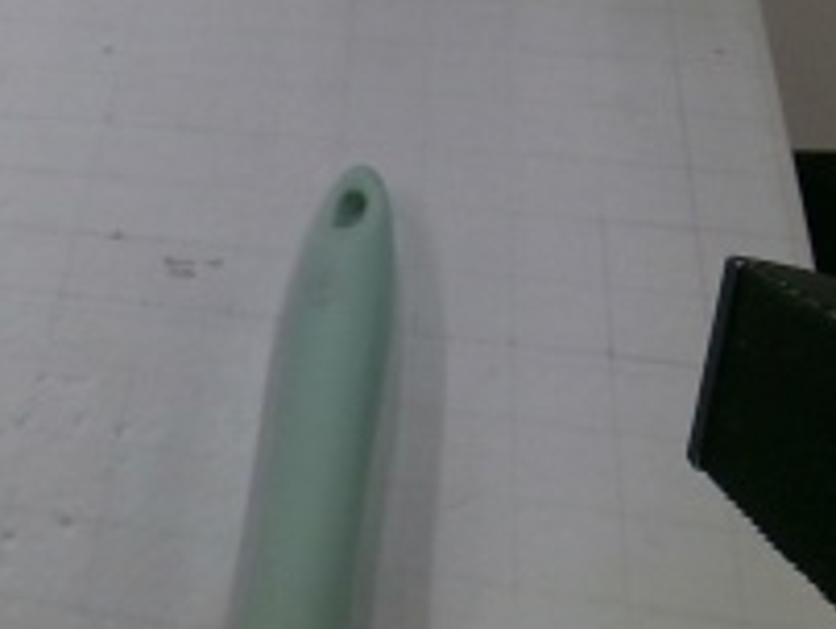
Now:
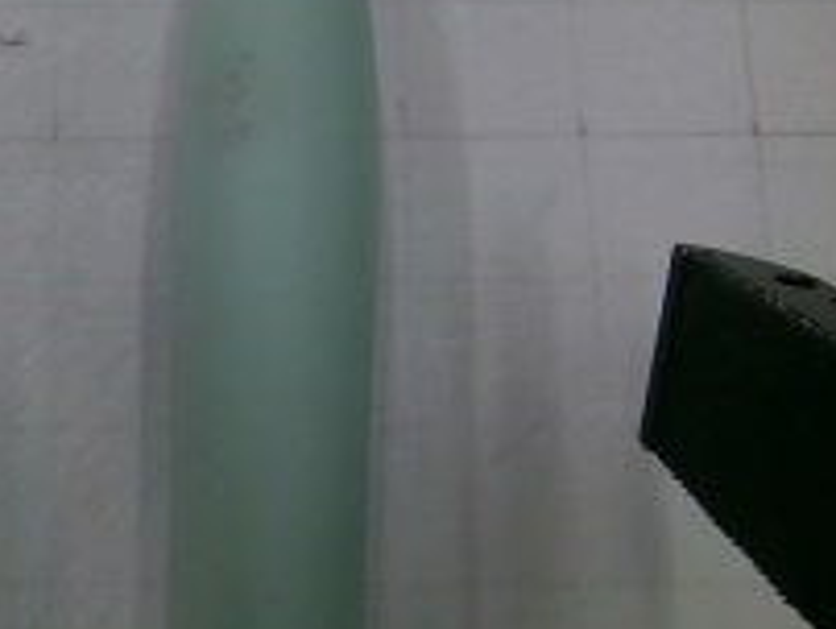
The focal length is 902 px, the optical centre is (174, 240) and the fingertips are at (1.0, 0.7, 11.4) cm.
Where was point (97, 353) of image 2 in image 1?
[235, 421]
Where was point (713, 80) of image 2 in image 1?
[588, 323]
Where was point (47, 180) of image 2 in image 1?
[222, 330]
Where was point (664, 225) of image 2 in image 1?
[555, 397]
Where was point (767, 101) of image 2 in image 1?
[619, 337]
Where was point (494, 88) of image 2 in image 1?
[466, 315]
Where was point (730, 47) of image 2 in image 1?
[598, 308]
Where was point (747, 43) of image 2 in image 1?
[607, 308]
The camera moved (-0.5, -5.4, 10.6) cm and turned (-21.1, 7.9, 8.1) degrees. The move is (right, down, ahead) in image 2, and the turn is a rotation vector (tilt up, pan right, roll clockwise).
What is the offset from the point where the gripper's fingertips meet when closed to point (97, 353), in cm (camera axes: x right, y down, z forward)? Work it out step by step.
Match in image 1: (235, 421)
Lens distortion: small
Without the rotation = (235, 421) rotated by (21.1, -7.9, -8.1) degrees = (111, 84)
Disparity in y = 84 - 353 = -269 px
Pixels from centre = 84 - 240 = -156 px
Depth = (focal length * move down - pixels from centre * move ahead) / disparity = (902 * (-5.4) - (-156) * 10.6) / (-269) = (-4870.8 - (-1653.6)) / (-269) = -3217.2 / (-269) = 12.0 cm
Right of the camera = (x - centre x) * depth / focal length = (97 - 174) * 12.0 / 902 = -1.0 cm
Down from the camera = (y - centre y) * depth / focal length = (353 - 240) * 12.0 / 902 = 1.5 cm
From the fingertips = (right, down, depth) - fingertips = (-1.0, 1.5, 12.0) - (1.0, 0.7, 11.4) = (-2.0, 0.8, 0.6) cm
If I closed now, would that point be between the fingertips? yes
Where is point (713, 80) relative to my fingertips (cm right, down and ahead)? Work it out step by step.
Match in image 1: (588, 323)
Lens distortion: small
Without the rotation = (588, 323) rotated by (21.1, -7.9, -8.1) degrees = (443, -62)
Disparity in x = 443 - 713 = -270 px
Pixels from centre = 443 - 174 = 269 px
Depth = (focal length * move right - pixels from centre * move ahead) / disparity = (902 * (-0.5) - 269 * 10.6) / (-270) = (-451 - 2851.4) / (-270) = -3302.4 / (-270) = 12.2 cm
Right of the camera = (x - centre x) * depth / focal length = (713 - 174) * 12.2 / 902 = 7.3 cm
Down from the camera = (y - centre y) * depth / focal length = (80 - 240) * 12.2 / 902 = -2.2 cm
From the fingertips = (right, down, depth) - fingertips = (7.3, -2.2, 12.2) - (1.0, 0.7, 11.4) = (6.3, -2.9, 0.8) cm
If I closed now, would that point be between the fingertips? no
